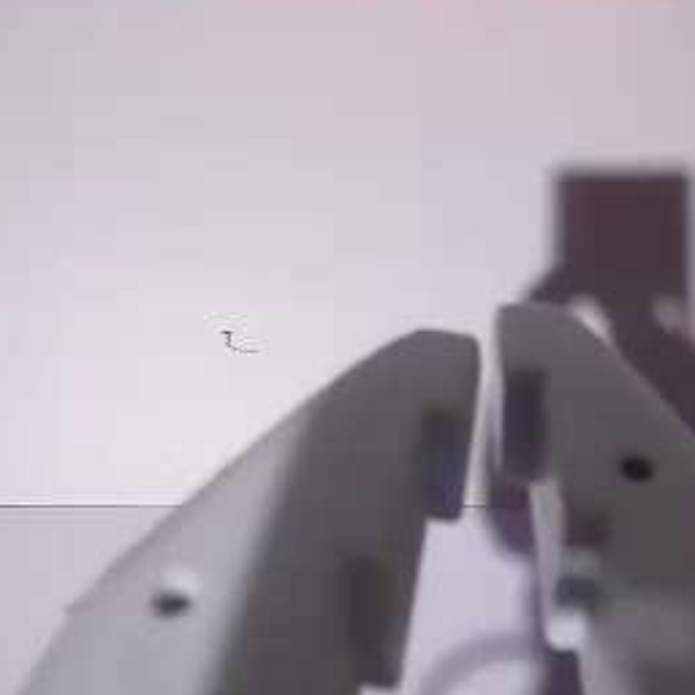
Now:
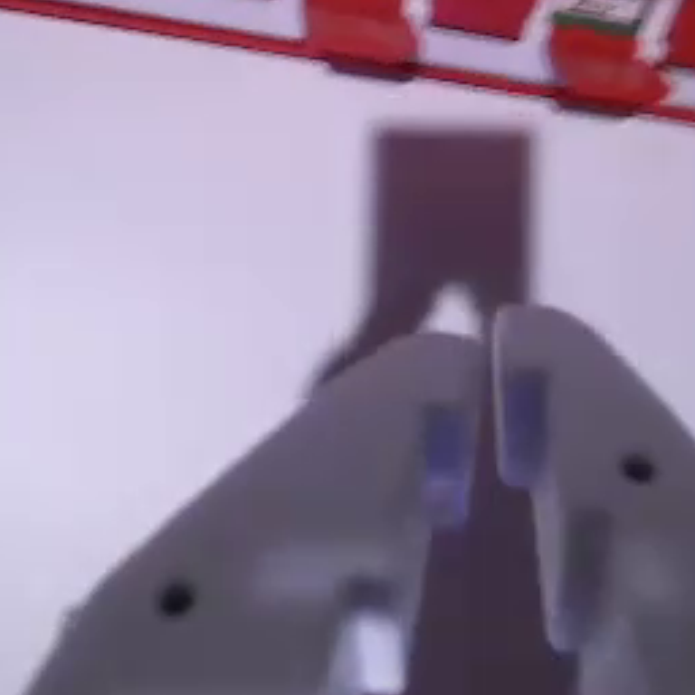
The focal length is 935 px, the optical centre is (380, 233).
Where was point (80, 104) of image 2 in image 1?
[268, 34]
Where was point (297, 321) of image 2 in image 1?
[447, 176]
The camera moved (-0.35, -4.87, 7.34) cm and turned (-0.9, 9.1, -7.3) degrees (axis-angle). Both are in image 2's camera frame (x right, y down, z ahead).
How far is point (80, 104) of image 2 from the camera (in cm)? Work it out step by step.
Match in image 1: (268, 34)
Lens distortion: small
Without the rotation = (268, 34) rotated by (0.9, -9.1, 7.3) degrees = (141, -10)
Parallax in y = -10 - 104 = -114 px
Pixels from centre = -10 - 233 = -243 px
Depth = (focal length * move down - pixels from centre * move ahead) / parallax = (935 * (-4.87) - (-243) * 7.34) / (-114) = (-4553.45 - (-1783.62)) / (-114) = -2769.83 / (-114) = 24.3 cm
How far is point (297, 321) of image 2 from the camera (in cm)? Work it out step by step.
Match in image 1: (447, 176)
Lens distortion: small
Without the rotation = (447, 176) rotated by (0.9, -9.1, 7.3) degrees = (306, 161)
Parallax in y = 161 - 321 = -160 px
Pixels from centre = 161 - 233 = -72 px
Depth = (focal length * move down - pixels from centre * move ahead) / parallax = (935 * (-4.87) - (-72) * 7.34) / (-160) = (-4553.45 - (-528.48)) / (-160) = -4024.97 / (-160) = 25.2 cm
